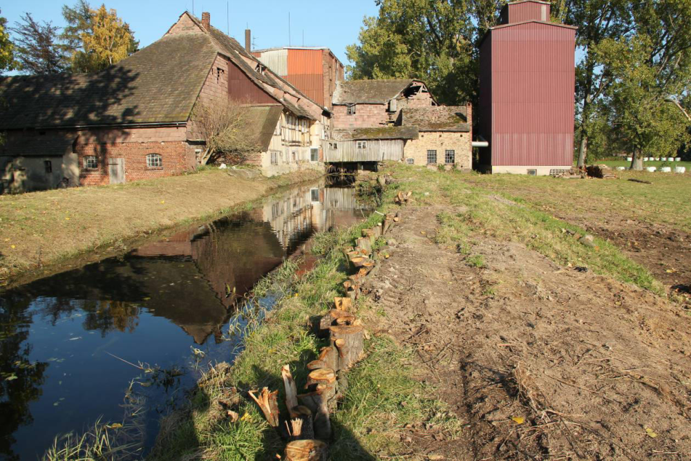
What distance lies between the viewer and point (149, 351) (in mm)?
6738

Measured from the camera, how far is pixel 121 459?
436 centimetres

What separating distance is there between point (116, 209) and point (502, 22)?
119 feet

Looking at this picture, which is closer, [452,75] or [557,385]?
[557,385]

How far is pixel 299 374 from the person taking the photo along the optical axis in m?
5.24

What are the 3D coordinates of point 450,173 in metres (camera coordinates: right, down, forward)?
(8.02, -4.34, 36.69)

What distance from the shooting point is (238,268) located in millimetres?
11031

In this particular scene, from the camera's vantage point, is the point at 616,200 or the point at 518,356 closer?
the point at 518,356

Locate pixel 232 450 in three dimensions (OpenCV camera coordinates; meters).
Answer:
(-0.95, 1.86, 4.04)

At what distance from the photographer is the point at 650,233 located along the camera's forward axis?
44.7 ft

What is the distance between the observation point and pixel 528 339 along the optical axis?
573cm

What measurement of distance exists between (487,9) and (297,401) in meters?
51.7

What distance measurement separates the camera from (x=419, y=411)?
4.30 metres

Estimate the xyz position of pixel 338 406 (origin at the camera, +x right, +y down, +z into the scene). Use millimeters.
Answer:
(-62, 1651, 4508)

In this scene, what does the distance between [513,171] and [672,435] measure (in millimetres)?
34816

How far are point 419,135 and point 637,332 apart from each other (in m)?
35.2

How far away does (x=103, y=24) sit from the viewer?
41.0 m

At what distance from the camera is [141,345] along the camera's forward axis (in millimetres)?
6926

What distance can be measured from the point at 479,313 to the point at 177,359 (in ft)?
13.6

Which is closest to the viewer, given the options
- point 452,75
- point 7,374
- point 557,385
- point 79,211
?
point 557,385

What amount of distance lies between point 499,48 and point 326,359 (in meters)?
36.7

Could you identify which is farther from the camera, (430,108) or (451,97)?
(451,97)

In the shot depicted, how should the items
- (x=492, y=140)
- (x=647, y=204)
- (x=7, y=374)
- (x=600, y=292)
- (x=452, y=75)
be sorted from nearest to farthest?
(x=7, y=374)
(x=600, y=292)
(x=647, y=204)
(x=492, y=140)
(x=452, y=75)
